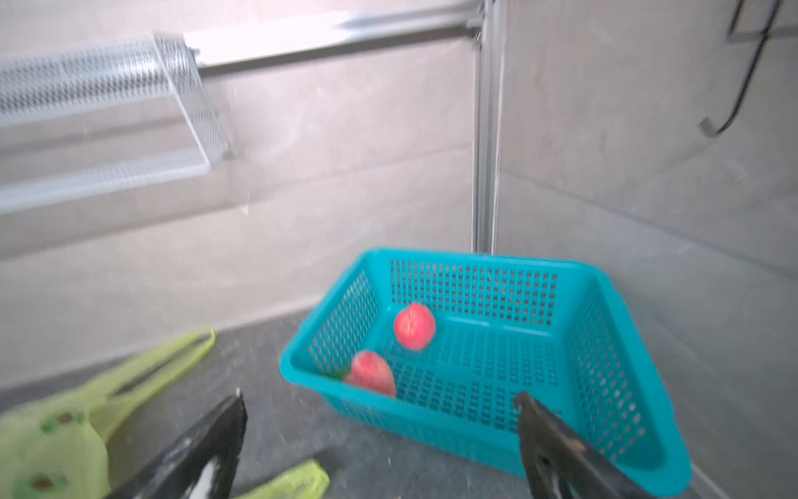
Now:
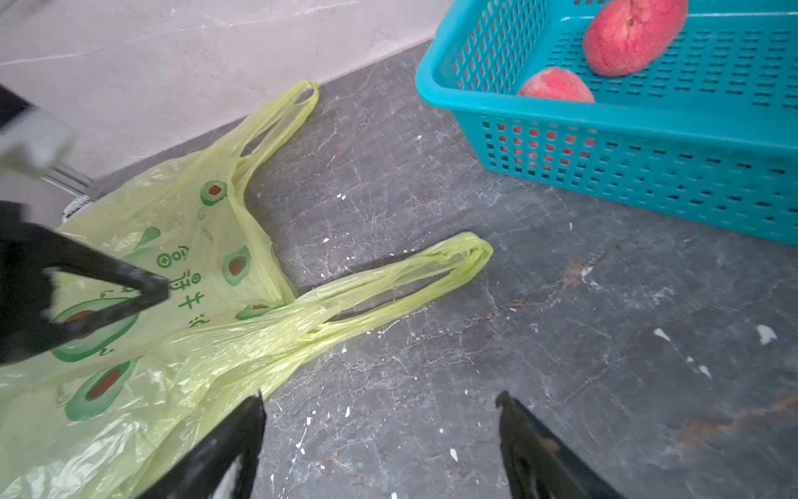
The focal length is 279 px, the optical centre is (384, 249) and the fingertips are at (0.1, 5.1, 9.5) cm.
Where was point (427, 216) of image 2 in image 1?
[290, 457]
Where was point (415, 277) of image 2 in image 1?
out of view
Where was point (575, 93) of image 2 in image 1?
[377, 373]
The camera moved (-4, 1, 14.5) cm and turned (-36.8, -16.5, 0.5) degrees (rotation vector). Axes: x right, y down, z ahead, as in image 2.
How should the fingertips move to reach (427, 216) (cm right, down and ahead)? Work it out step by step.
Match in image 1: (290, 457)
Lens distortion: small
Without the rotation = (290, 457) rotated by (36.8, 16.5, -0.5) degrees = (386, 244)
Parallax in x = 386 − 427 = -41 px
Pixels from centre = 386 − 384 = 2 px
Depth = (focal length × move right − pixels from centre × move ahead) ÷ parallax = (279 × (-4) − 2 × 14.5) ÷ (-41) = (-1116 − 29) ÷ (-41) = -1145 ÷ (-41) = 27.9 cm
Right of the camera = (x − centre x) × depth ÷ focal length = (427 − 384) × 27.9 ÷ 279 = 4.3 cm
Down from the camera = (y − centre y) × depth ÷ focal length = (216 − 249) × 27.9 ÷ 279 = -3.3 cm
From the fingertips = (right, down, depth) − fingertips = (4.3, -3.3, 27.9) − (0.1, 5.1, 9.5) = (4.2, -8.4, 18.4) cm
Would closing now pinch that exact spot? no
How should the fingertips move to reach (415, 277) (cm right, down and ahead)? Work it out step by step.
Match in image 1: out of view, so can't triangulate
Depth ≈ 24.1 cm
Right of the camera = (x − centre x) × depth ÷ focal length = (415 − 384) × 24.1 ÷ 279 = 2.7 cm
Down from the camera = (y − centre y) × depth ÷ focal length = (277 − 249) × 24.1 ÷ 279 = 2.4 cm
From the fingertips = (right, down, depth) − fingertips = (2.7, 2.4, 24.1) − (0.1, 5.1, 9.5) = (2.6, -2.7, 14.6) cm
Would closing now pinch that exact spot? no
